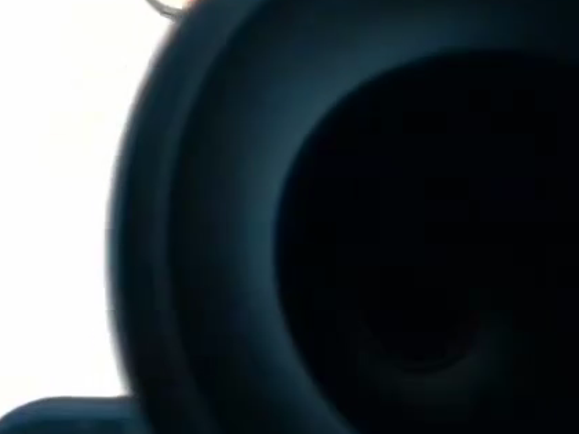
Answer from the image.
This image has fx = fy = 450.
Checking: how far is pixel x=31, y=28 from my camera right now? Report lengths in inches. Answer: 11.4
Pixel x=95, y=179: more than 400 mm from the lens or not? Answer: no
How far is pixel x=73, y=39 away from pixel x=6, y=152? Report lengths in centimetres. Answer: 8.3
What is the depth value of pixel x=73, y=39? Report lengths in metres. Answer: 0.290
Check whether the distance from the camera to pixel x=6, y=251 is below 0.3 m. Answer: yes
